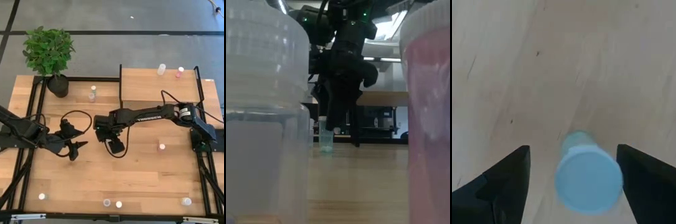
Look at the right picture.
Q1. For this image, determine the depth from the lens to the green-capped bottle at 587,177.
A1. 0.083 m

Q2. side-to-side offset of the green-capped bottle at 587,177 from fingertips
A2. 0.003 m right

